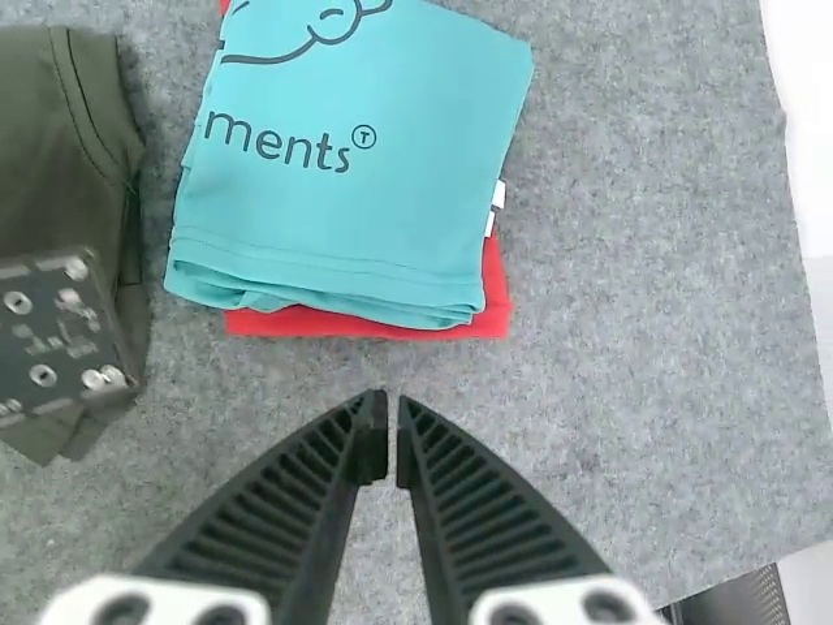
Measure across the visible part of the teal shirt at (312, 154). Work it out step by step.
Actual size ≈ 14.4 cm
Endpoints: (189, 141), (501, 174)
Size in pixels = √((501 - 189)² + (174 - 141)²) = 314 px
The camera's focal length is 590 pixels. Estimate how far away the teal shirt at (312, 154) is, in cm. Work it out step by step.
Depth = focal length · actual size / size in pixels = 590 · 14.4 / 314 = 27.1 cm
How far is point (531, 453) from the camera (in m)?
0.343
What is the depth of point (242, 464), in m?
0.294
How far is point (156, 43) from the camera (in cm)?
28.7
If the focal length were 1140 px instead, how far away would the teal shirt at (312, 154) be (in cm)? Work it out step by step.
Depth = focal length · actual size / size in pixels = 1140 · 14.4 / 314 = 52.3 cm
